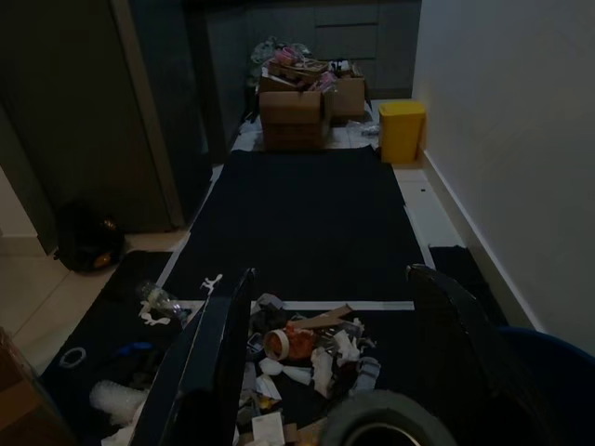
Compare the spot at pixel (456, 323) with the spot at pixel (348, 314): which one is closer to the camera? The spot at pixel (456, 323).
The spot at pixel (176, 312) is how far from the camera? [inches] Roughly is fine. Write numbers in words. Forty-eight inches.
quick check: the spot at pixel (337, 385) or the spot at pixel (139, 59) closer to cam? The spot at pixel (337, 385).
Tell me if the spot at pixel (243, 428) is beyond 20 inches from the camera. Yes.
